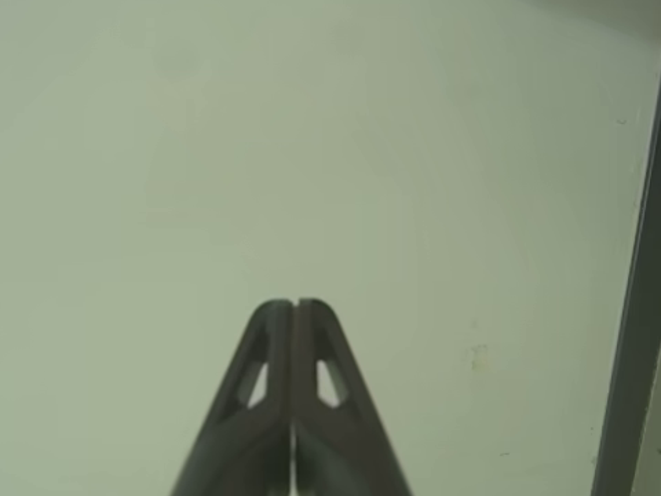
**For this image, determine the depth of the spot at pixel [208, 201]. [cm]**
60

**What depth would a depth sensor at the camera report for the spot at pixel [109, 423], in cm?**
66

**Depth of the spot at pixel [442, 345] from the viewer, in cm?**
69

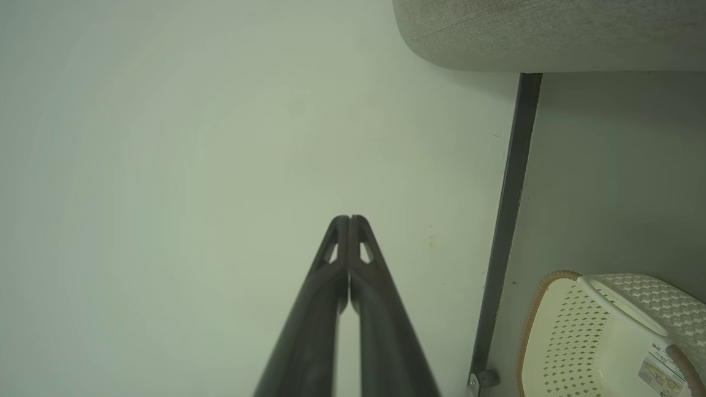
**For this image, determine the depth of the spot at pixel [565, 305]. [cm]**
46

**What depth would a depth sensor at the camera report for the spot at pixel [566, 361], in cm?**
50

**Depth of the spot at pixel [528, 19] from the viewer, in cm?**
20

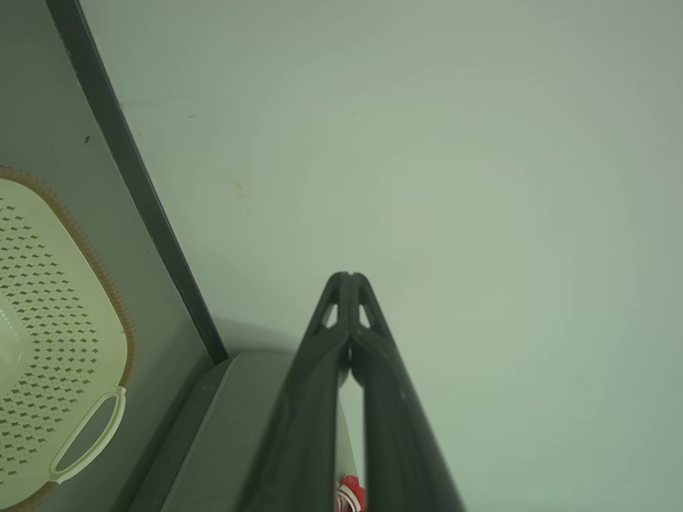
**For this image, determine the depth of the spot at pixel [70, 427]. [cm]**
38

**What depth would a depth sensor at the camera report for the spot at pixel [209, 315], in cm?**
78

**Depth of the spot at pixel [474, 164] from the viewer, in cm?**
55

